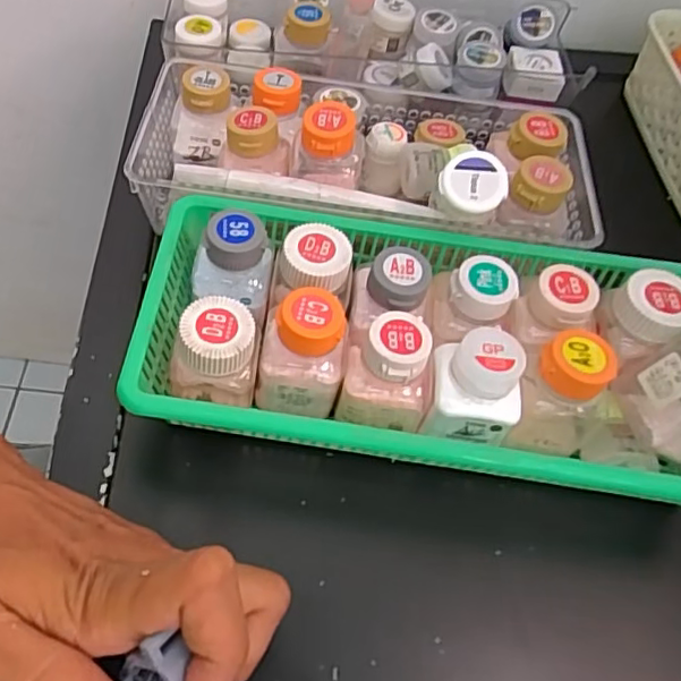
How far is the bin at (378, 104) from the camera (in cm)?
39.9
